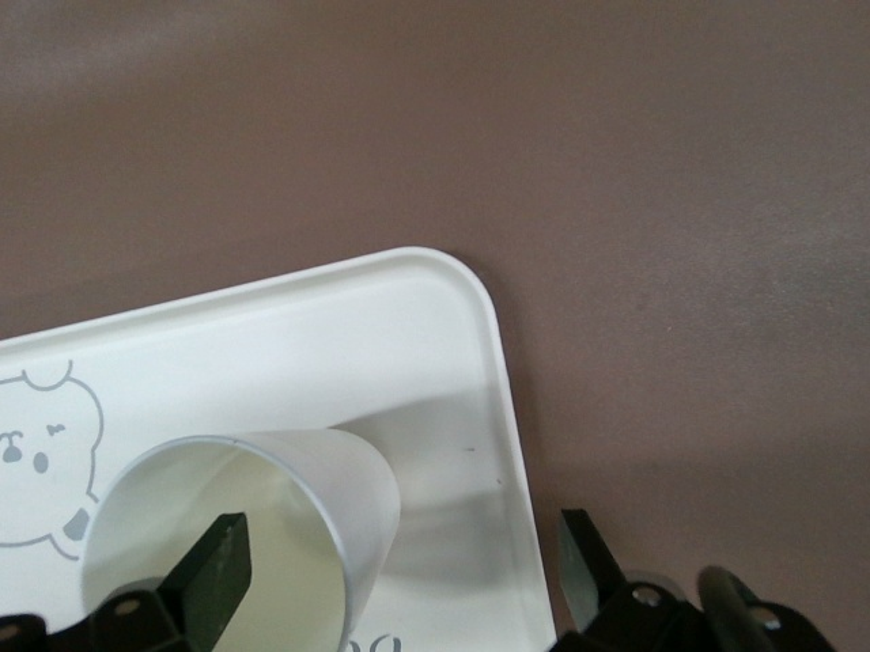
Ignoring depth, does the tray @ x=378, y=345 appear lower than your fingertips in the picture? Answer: No.
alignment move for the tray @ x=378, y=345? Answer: Left: 1.3 centimeters, up: 4.7 centimeters.
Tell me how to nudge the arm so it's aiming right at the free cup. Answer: Left: 2.1 centimeters, up: 2.1 centimeters.
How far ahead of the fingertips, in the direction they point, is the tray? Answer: 5.3 centimeters.
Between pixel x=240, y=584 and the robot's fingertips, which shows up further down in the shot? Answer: Pixel x=240, y=584.
